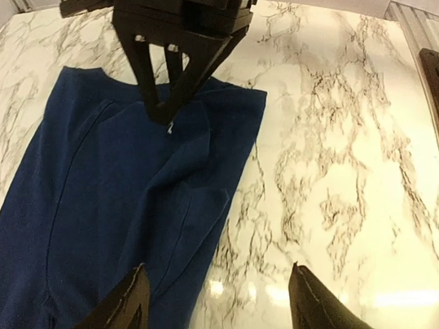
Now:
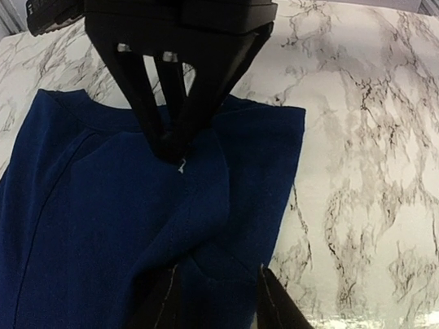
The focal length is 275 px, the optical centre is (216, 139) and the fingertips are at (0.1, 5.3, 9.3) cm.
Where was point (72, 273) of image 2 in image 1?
[101, 200]
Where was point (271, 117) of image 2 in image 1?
[242, 96]
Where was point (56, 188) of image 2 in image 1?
[84, 143]
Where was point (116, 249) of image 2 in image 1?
[134, 182]
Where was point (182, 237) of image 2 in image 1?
[179, 171]
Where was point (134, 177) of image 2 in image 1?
[147, 134]
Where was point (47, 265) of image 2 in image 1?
[78, 197]
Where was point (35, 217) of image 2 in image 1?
[67, 164]
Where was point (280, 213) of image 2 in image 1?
[244, 160]
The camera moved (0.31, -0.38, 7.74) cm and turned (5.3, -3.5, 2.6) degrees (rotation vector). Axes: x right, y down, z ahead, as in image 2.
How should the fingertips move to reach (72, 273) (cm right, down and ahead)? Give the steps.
In image 1: (101, 200)
Lens distortion: too large to triangulate
Depth: about 13.1 cm
Right of the camera: about -8.3 cm
Down from the camera: about 7.7 cm
From the fingertips = (right, down, depth) - fingertips = (-8.3, 7.7, 13.1) - (0.1, 5.3, 9.3) = (-8.4, 2.4, 3.8) cm
Would closing now pinch that exact spot? no
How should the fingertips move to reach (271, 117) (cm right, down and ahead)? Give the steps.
In image 1: (242, 96)
Lens distortion: small
With the camera's turn undone = (242, 96) rotated by (-5.3, 3.5, -2.6) degrees = (257, 120)
Shift in x = 257 - 271 = -14 px
Pixels from centre = 257 - 216 = 41 px
Depth = (focal length * move right - pixels from centre * move ahead) / shift = (275 * 0.31 - 41 * 7.74) / (-14) = (85.25 - 317.34) / (-14) = -232.09 / (-14) = 16.6 cm
Right of the camera = (x - centre x) * depth / focal length = (271 - 216) * 16.6 / 275 = 3.3 cm
Down from the camera = (y - centre y) * depth / focal length = (117 - 139) * 16.6 / 275 = -1.3 cm
From the fingertips = (right, down, depth) - fingertips = (3.3, -1.3, 16.6) - (0.1, 5.3, 9.3) = (3.2, -6.6, 7.3) cm
Would closing now pinch that exact spot? no
